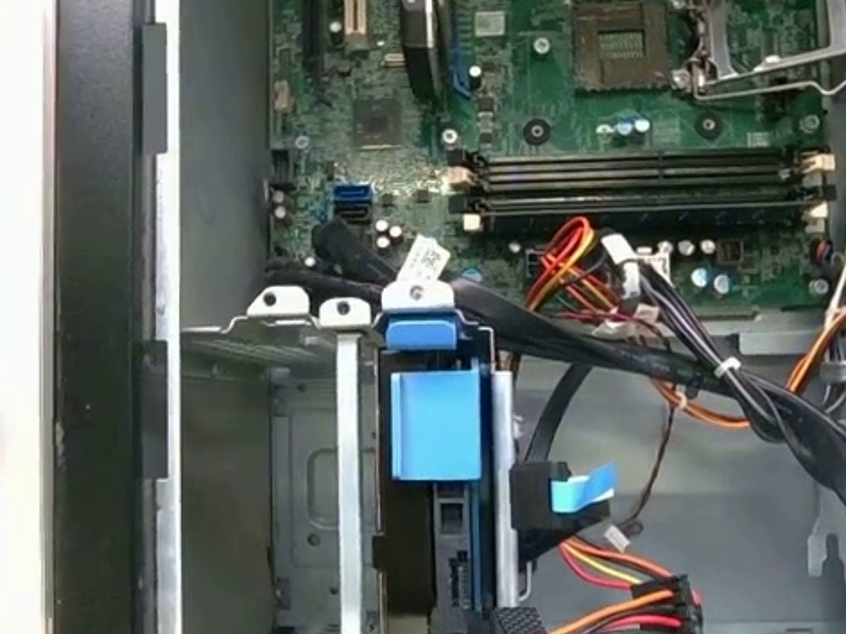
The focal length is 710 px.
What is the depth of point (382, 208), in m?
0.315
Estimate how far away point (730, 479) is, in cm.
32.0
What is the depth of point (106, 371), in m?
0.159
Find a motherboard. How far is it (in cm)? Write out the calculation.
Pixel: (484, 86)
Opposite edges: (273, 122), (823, 122)
Span in the image = 823 - 273 = 550 px
Physical span ~ 24.2 cm
Distance = focal length * physical span / span in the image = 710 * 24.2 / 550 = 31.2 cm
